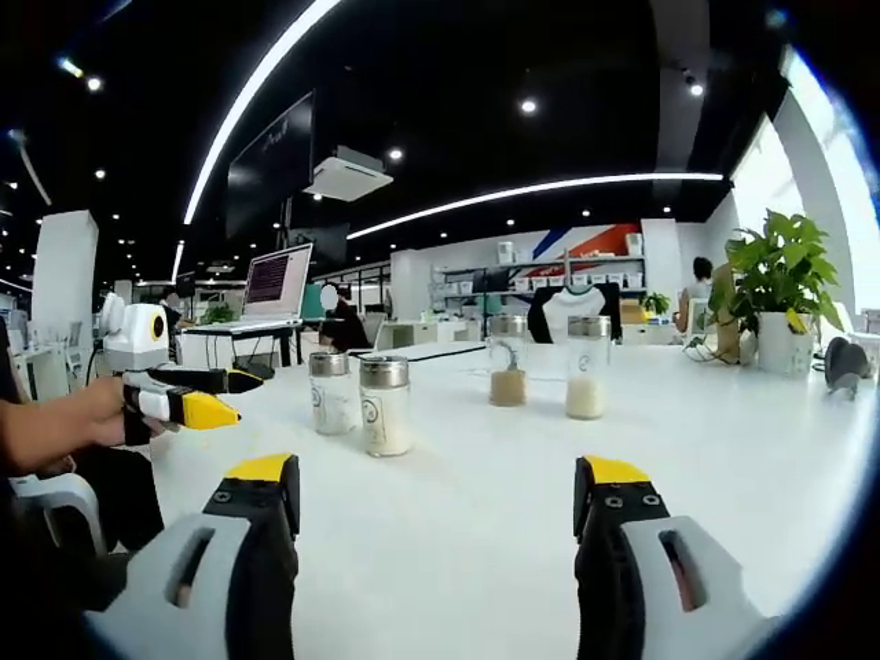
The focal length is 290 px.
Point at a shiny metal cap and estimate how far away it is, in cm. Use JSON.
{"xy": [389, 370], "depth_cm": 23.6}
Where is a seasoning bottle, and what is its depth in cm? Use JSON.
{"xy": [587, 330], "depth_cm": 29.3}
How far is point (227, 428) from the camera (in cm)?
26.8
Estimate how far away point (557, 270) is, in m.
4.854
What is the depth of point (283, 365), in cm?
90.4
